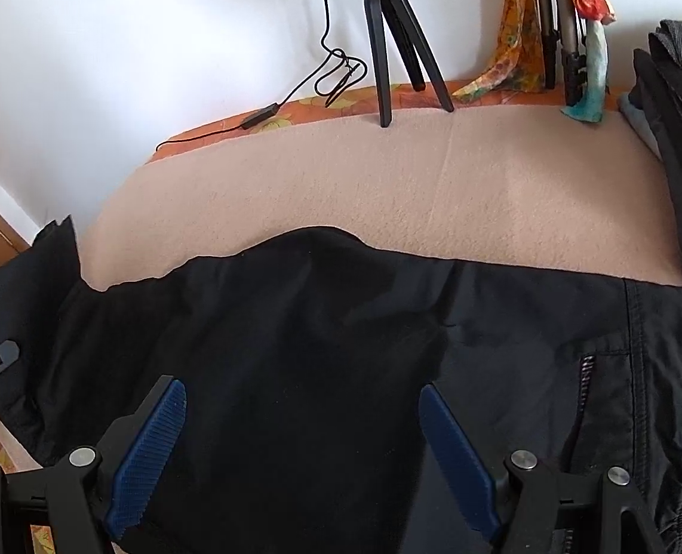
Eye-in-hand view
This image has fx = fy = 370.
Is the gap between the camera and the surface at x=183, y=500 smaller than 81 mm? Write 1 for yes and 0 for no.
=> 0
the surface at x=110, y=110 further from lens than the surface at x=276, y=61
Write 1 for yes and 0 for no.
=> 1
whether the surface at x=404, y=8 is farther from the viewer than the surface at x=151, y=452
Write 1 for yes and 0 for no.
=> 1
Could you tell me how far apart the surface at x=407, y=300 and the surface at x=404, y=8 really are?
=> 290 mm
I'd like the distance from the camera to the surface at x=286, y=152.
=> 408 mm
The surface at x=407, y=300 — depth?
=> 215 mm
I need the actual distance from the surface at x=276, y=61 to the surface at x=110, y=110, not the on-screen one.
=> 396 mm
